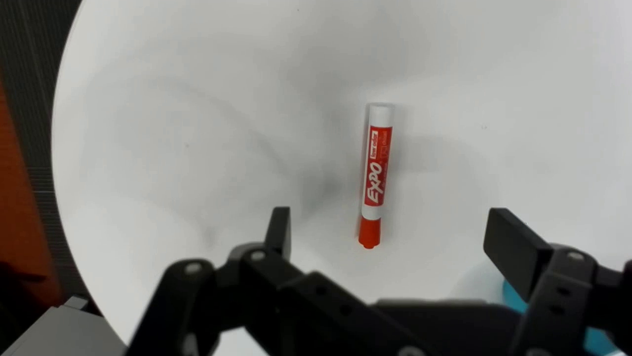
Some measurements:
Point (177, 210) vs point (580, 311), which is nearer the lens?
Point (580, 311)
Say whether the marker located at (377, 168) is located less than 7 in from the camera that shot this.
No
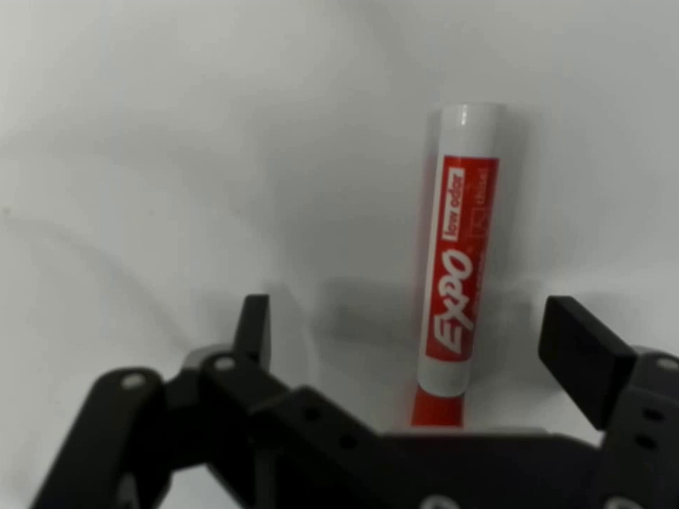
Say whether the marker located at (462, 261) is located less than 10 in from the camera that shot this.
Yes
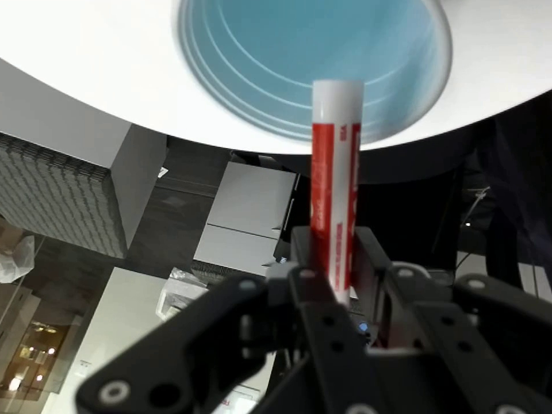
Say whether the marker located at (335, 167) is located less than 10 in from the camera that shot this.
Yes
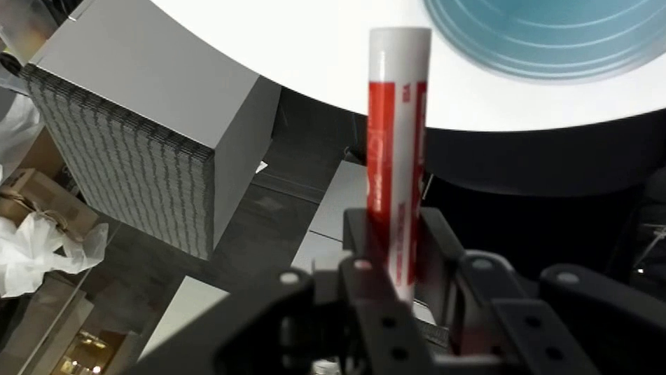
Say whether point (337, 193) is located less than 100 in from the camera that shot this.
Yes
